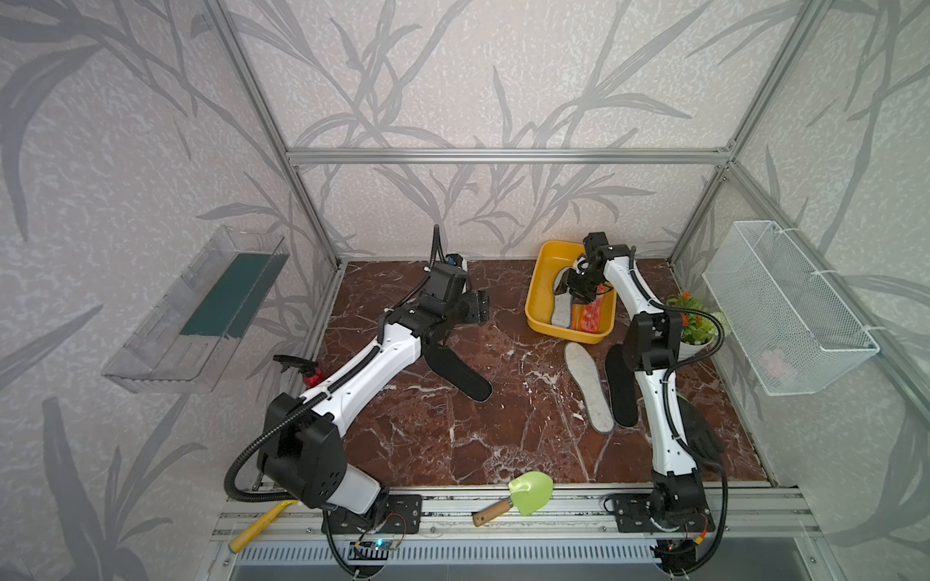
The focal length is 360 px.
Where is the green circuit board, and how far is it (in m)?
(378, 543), 0.717 m
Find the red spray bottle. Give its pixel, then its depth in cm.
(286, 361), 80.1 cm
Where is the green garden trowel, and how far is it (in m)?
(531, 492), 0.777 m
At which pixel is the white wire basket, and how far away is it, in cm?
(806, 342), 61.8 cm
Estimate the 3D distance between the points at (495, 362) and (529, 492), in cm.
32.4
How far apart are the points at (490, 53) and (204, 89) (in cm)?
59.3
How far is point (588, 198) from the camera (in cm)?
108.9
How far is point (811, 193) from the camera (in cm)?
75.1
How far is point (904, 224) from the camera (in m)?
0.58
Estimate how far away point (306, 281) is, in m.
1.11
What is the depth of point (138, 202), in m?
0.58
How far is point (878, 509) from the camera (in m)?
0.63
